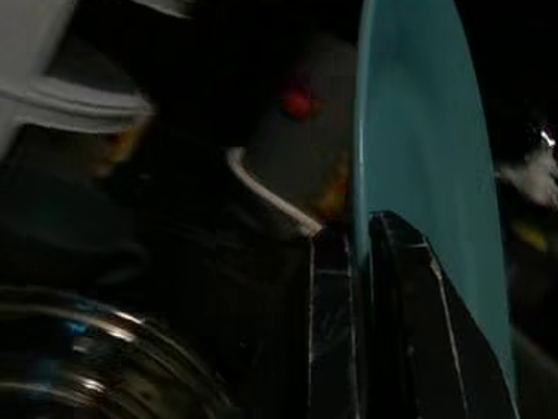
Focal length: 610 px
(1) What's the straight distance from the point at <428, 2> over to the point at <122, 317> in inches? Roughly is fine. Just the number.
Solution: 11
(2) Depth to the point at <178, 385>, please. Report lengths in inches. Roughly is fine. Just the number.
Solution: 16
(3) The point at <428, 2> — depth in inches? Roughly is fine. Just the number.
Solution: 8
(4) How far does the point at <477, 367> lie from the point of view of this shot in inches? Roughly is fine. Just the number.
Solution: 3
(5) Can you tell how far the point at <416, 91> is from the camera in inches? Roughly is fine. Just the number.
Solution: 8
(6) Say which is nearer to the lens: the point at <122, 317> or the point at <407, 283>.
Solution: point at <407, 283>
